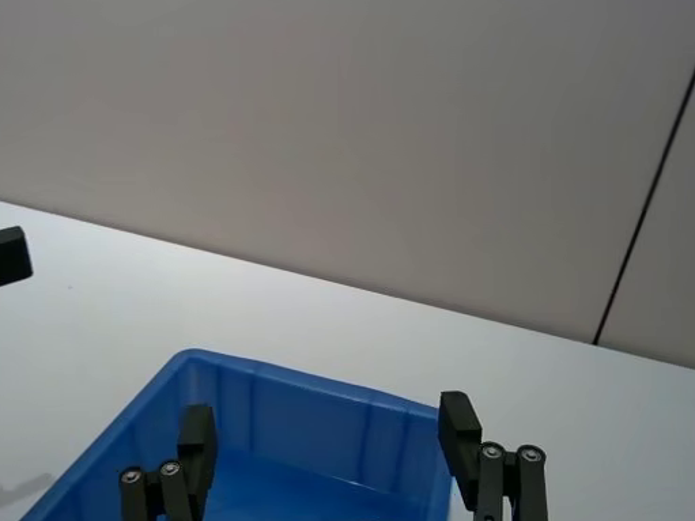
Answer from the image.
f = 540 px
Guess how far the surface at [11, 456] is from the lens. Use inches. 13.3 in
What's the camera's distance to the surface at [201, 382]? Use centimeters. 33.9 cm
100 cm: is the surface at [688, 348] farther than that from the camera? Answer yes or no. no
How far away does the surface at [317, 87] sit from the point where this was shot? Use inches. 20.3 in
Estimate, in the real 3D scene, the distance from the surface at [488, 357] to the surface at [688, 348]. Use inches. 7.3 in
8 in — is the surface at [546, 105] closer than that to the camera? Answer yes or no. no
